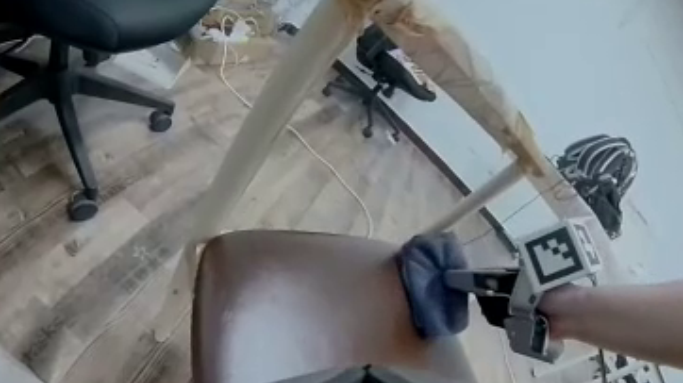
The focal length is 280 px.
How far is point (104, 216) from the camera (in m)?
0.526
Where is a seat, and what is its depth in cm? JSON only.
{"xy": [285, 302], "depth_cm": 27.5}
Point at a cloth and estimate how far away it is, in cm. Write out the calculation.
Position in the image: (436, 306)
Endpoints: (425, 236), (451, 334)
Apparent size = √((451 - 425)² + (334 - 236)²) = 101 px
True size ≈ 15.4 cm
Distance = focal length · true size / apparent size = 280 · 15.4 / 101 = 42.7 cm
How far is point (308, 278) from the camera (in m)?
0.312
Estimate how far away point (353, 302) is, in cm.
33.8
